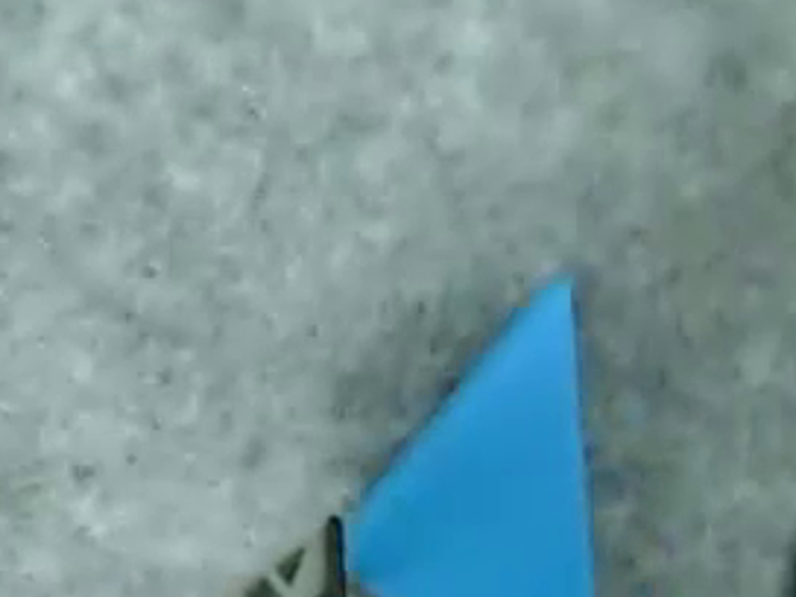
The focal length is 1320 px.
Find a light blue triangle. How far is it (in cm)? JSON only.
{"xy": [496, 516], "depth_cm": 11.9}
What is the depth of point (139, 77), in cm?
12.1
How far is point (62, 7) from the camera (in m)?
0.119
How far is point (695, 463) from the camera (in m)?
0.133
